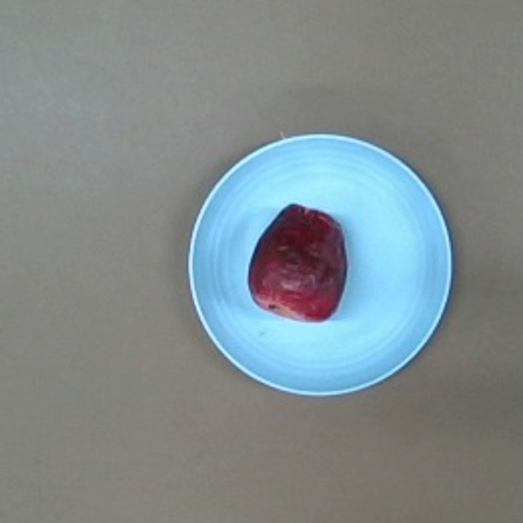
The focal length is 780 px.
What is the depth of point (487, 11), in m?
0.586
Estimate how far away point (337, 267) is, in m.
0.545
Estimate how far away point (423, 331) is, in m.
0.597
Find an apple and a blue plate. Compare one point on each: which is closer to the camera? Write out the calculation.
Apple: pixel (299, 265), depth: about 52.3 cm
Blue plate: pixel (383, 307), depth: about 60.6 cm
Depths: 52.3 < 60.6
Answer: apple
